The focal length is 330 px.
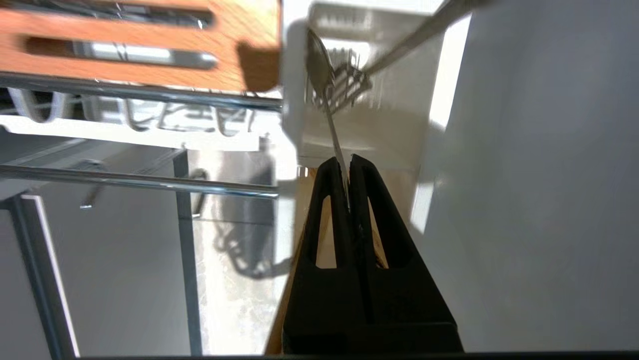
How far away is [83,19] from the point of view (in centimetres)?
17.5

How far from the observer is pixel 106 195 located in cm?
46.2

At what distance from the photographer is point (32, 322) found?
349 millimetres

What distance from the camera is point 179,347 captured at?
72.0 cm
